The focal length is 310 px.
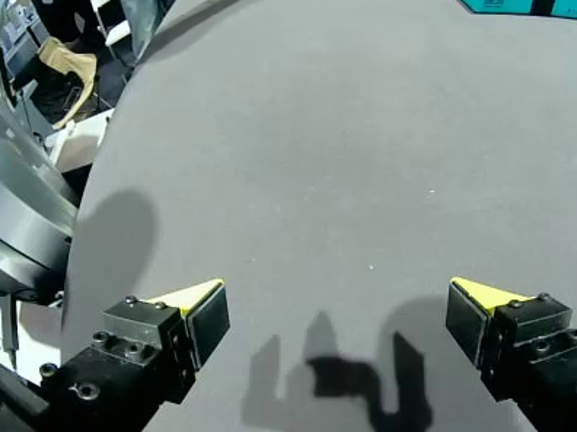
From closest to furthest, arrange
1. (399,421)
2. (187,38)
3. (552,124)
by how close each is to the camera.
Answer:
(399,421), (552,124), (187,38)

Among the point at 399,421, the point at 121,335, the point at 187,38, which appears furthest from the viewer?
the point at 187,38

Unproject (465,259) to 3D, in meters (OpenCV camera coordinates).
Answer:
(0.141, 0.040, 0.219)

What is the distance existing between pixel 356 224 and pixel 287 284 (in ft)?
0.250

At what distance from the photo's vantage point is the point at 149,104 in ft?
1.358

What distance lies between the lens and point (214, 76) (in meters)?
0.402

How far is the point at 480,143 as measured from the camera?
26.0cm

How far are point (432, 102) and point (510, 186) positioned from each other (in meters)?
0.130

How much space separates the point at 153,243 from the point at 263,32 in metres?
0.361

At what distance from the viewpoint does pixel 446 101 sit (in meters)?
0.293

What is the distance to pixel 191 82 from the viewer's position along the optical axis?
1.347 ft

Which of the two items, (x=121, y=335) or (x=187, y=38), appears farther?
(x=187, y=38)

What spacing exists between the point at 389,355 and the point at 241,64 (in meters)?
0.402

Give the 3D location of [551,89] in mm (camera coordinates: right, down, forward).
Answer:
(334, -154, 264)

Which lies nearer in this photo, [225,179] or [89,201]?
[225,179]

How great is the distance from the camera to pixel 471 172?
0.820ft

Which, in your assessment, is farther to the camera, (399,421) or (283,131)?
(283,131)

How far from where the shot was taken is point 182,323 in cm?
8.7

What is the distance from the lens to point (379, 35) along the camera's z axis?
37.1 centimetres

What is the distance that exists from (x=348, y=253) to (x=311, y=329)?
6.9cm

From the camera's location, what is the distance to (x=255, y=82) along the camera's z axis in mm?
375

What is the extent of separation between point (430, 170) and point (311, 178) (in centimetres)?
11.3

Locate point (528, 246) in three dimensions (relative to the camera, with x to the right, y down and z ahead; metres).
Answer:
(0.201, 0.034, 0.205)
